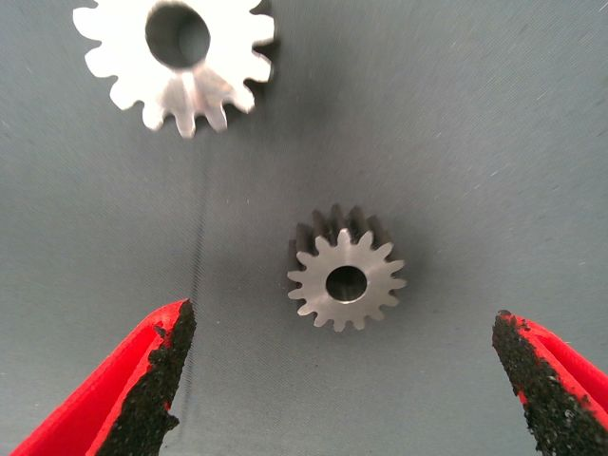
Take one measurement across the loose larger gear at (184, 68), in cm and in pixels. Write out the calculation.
Actual size ≈ 4.7 cm
Edge pixels: (89, 68), (270, 68)
Apparent size = 270 - 89 = 181 px
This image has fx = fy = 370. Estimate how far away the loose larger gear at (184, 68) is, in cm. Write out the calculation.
Depth = focal length × actual size / apparent size = 370 × 4.7 / 181 = 9.6 cm
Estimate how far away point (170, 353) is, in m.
0.079
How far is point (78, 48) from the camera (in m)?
0.120
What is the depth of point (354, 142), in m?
0.138
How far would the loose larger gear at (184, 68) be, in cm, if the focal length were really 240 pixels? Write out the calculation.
Depth = focal length × actual size / apparent size = 240 × 4.7 / 181 = 6.2 cm
